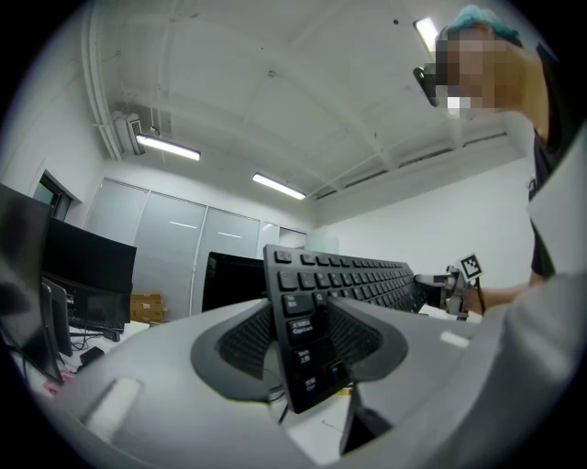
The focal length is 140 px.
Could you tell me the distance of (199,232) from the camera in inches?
87.76

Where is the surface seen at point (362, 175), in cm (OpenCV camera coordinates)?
(172.0, -149.1, 321.4)

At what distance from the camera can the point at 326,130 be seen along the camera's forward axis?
7.044 ft

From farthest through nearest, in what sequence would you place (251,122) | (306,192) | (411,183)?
(306,192)
(411,183)
(251,122)

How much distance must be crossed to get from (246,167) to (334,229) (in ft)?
8.890

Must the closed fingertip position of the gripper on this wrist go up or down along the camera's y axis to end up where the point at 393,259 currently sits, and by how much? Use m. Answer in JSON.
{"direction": "down", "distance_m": 0.448}

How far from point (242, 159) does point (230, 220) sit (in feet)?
4.858

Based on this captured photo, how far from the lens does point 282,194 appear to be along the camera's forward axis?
11.889 feet

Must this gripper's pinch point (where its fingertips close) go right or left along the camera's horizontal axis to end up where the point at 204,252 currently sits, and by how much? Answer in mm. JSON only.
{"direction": "left", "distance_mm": 1653}

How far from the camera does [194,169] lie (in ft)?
7.653

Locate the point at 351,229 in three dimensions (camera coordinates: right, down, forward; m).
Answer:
(1.309, -0.082, 3.115)

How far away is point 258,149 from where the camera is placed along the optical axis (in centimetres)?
263.9

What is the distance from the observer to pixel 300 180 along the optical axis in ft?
11.845

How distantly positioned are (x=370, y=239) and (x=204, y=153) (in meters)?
4.066

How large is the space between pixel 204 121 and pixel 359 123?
2507 millimetres

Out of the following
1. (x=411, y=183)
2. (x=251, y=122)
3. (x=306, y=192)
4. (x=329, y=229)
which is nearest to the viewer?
(x=251, y=122)

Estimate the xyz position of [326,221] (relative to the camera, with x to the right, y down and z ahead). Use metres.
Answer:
(0.843, -0.331, 3.817)

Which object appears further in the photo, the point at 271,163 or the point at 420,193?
the point at 271,163

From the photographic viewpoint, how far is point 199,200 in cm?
232.0

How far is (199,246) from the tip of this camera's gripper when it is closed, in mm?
2716

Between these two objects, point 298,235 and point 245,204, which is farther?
point 298,235

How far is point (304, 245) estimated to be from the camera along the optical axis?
3.754 metres

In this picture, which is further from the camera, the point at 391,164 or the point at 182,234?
the point at 391,164

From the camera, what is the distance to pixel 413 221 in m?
2.112

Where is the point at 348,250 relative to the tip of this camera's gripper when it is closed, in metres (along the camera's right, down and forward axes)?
(1.185, 0.352, 2.933)

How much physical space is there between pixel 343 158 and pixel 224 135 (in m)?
2.554

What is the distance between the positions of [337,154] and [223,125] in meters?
2.290
